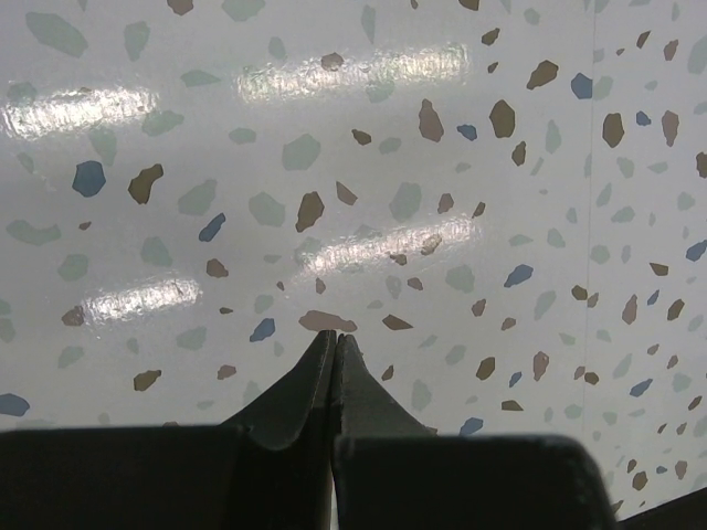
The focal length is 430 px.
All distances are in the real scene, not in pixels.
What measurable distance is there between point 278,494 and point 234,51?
0.598 ft

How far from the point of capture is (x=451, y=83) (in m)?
0.209

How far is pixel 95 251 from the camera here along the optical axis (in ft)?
0.623

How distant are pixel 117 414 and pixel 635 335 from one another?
320 mm

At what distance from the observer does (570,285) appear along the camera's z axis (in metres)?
0.264

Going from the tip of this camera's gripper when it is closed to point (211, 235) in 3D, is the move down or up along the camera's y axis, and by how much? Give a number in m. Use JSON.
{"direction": "up", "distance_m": 0.040}

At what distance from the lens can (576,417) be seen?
29.8cm

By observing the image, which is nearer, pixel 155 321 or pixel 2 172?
pixel 2 172

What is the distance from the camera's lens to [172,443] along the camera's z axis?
0.033 meters

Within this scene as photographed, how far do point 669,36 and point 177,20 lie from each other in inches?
9.93

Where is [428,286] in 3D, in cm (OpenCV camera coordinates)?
(3.7, 1.0, 23.8)

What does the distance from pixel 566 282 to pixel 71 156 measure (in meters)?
0.266

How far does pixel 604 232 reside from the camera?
0.850 feet

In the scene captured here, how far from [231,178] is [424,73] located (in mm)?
104

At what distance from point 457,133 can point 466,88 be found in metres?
0.021

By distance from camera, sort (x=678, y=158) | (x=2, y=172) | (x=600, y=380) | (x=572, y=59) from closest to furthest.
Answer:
(x=2, y=172) < (x=572, y=59) < (x=678, y=158) < (x=600, y=380)

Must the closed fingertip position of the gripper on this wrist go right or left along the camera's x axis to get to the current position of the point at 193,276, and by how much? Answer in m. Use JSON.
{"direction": "left", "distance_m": 0.071}

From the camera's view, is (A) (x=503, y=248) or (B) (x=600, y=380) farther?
(B) (x=600, y=380)

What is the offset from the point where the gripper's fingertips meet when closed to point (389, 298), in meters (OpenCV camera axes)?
(0.024, -0.008, 0.086)

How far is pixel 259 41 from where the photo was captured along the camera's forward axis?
0.183 m

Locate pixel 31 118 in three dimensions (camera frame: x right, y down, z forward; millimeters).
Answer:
(-132, -60, 170)

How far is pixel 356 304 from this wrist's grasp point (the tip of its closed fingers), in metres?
0.082

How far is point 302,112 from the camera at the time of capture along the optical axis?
0.196 m

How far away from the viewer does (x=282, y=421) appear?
0.246 feet

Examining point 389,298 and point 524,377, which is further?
point 524,377

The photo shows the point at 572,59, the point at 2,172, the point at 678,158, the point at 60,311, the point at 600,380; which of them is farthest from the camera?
the point at 600,380

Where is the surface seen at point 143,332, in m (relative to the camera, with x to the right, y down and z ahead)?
(-0.104, 0.031, 0.205)
